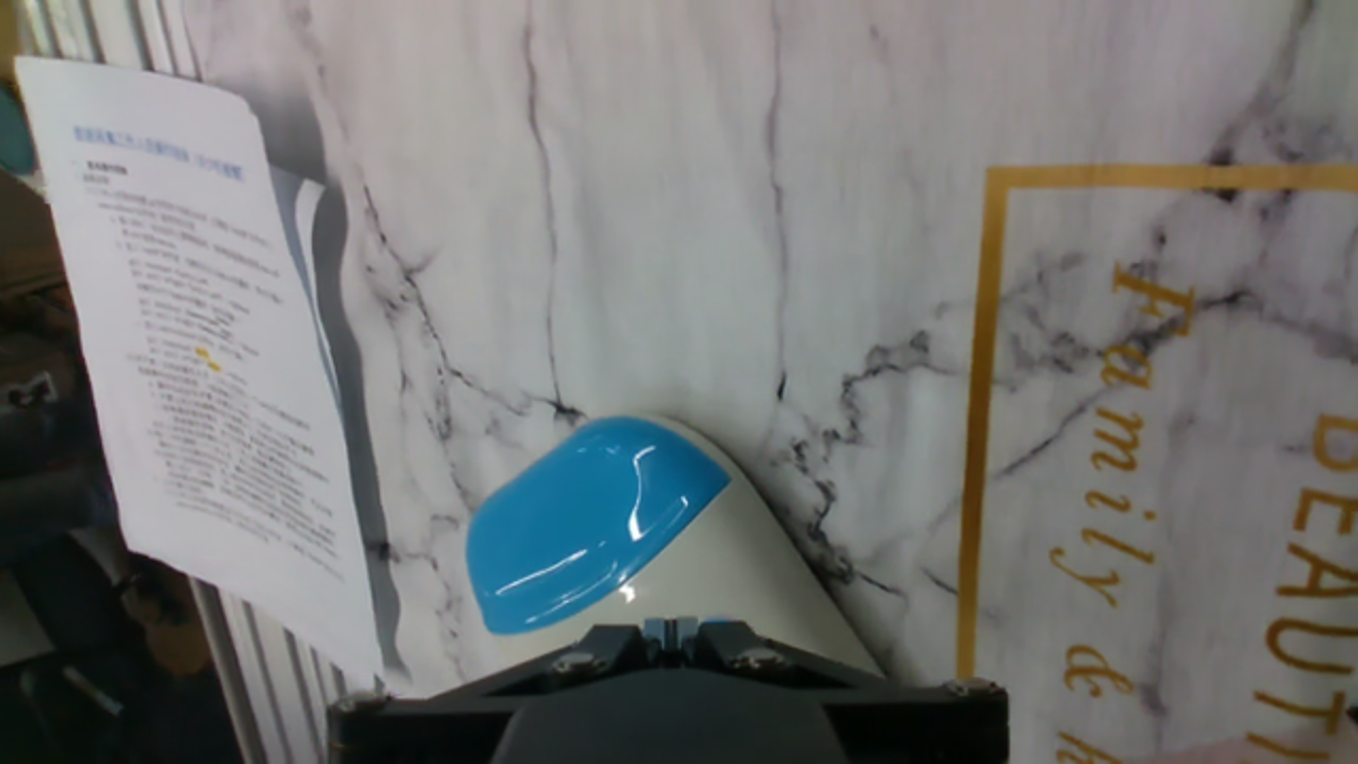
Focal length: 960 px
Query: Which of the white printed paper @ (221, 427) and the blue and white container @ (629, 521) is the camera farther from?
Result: The white printed paper, by depth.
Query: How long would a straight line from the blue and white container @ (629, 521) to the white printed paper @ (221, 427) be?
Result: Just about 0.303 metres.
